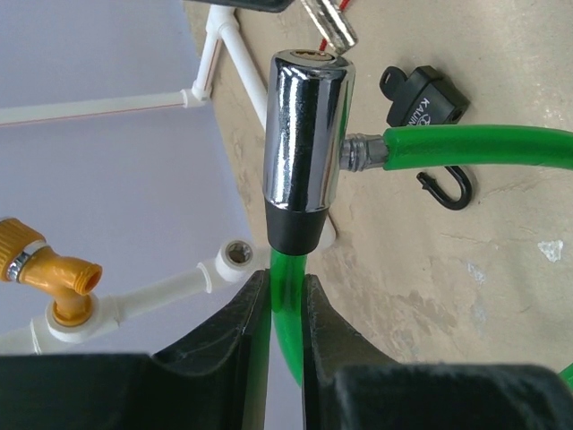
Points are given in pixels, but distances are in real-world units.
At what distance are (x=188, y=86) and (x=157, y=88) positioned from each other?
0.197ft

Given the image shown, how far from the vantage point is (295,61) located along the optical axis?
0.090 m

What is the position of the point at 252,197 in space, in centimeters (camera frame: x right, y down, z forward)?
(-5.8, -3.0, 67.8)

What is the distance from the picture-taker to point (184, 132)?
0.736 m

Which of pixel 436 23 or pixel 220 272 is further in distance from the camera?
pixel 220 272

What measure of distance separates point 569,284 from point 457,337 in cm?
12.5

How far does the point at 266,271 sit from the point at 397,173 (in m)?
0.268

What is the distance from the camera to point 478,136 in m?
0.108

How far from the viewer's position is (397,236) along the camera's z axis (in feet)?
1.290

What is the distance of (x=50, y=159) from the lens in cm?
62.6

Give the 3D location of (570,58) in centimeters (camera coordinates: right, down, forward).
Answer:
(17.6, -9.7, 22.7)

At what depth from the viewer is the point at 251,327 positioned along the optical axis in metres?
0.091

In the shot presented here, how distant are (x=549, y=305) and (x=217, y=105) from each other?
0.612 meters

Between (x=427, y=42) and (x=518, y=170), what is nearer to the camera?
(x=518, y=170)

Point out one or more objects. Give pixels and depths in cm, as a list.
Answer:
- chrome cylinder (307, 134): 9.5 cm

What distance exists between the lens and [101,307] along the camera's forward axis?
12.79 inches

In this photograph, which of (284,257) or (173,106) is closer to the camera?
(284,257)

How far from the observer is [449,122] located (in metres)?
0.292
